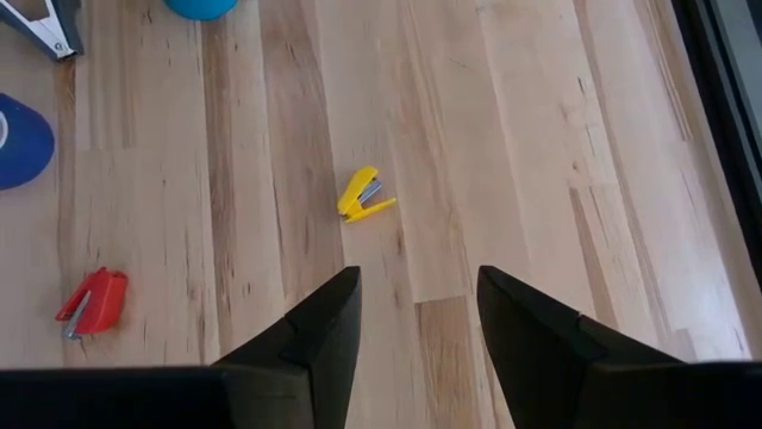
**Which way along the left-right axis of the frame is the hand from the dark-blue roll?**
right

**Which sideways direction, as seen in the image, moves the gripper toward the small yellow stapler?**
left

**Does a forward move of 310 mm take the gripper's fingertips past the dark-blue roll? (Y/N)**
Y

